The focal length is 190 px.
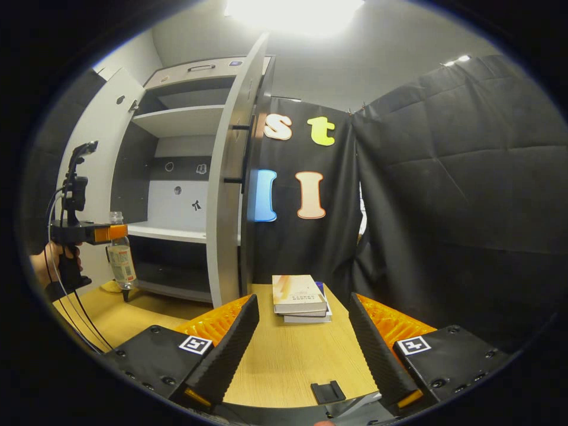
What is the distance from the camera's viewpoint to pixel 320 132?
3.466 ft

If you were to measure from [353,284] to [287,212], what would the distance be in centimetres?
59.6

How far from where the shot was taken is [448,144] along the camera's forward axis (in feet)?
1.476

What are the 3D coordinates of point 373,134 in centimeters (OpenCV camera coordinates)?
(49.1, -51.4, 88.7)

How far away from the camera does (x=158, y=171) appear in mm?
693

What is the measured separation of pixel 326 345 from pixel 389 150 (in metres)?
0.957

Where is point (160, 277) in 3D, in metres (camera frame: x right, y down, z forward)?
(-0.486, 0.271, 0.572)

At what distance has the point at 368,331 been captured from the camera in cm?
8.2

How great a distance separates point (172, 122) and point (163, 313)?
78.5 cm

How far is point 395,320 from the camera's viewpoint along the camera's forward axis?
0.083 m

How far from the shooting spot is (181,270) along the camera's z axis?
67.2 centimetres

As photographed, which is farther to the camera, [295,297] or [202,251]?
[202,251]

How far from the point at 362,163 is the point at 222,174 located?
0.957m

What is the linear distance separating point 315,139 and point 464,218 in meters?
0.913

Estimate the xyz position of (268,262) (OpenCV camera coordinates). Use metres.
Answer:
(-0.081, 0.280, 0.901)

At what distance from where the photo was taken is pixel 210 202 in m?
0.240

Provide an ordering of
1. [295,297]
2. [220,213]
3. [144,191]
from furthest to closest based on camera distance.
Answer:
[144,191] > [295,297] > [220,213]

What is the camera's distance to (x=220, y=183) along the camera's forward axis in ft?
0.814

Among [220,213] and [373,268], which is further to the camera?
[373,268]

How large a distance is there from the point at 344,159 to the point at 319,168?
7.30 inches

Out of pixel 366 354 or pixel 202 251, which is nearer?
pixel 366 354

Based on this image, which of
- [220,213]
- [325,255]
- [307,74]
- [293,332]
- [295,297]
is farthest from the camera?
[307,74]

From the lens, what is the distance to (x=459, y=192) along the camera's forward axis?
0.424m
